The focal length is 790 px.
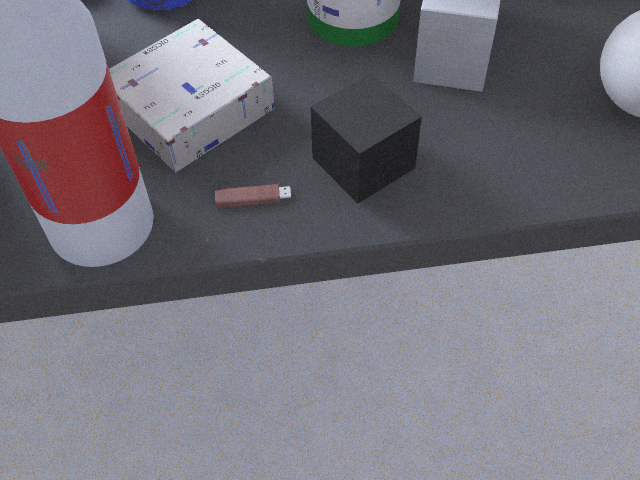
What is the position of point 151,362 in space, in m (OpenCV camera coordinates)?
(-0.273, 0.199, 1.289)

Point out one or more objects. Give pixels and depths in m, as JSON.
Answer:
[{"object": "block", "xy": [365, 137], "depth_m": 0.433}]

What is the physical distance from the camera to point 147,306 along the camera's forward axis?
1.350m

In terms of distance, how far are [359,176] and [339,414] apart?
84.7 centimetres

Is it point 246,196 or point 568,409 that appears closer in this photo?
point 246,196

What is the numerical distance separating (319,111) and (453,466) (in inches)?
34.13

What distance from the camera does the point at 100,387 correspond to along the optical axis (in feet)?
4.151

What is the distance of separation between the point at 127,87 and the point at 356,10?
0.155 metres

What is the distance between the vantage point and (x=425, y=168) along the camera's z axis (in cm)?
47.7

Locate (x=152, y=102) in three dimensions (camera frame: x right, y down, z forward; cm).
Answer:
(-10.0, -8.2, 47.2)

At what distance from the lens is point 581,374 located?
126.5 centimetres

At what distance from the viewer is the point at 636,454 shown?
1.189 meters

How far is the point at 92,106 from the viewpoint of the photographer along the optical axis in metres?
0.358

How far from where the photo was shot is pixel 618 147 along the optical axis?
0.484 meters

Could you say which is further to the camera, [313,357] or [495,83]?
[313,357]

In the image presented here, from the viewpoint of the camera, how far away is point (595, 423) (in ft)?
3.995

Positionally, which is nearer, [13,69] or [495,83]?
[13,69]

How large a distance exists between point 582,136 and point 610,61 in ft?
0.155
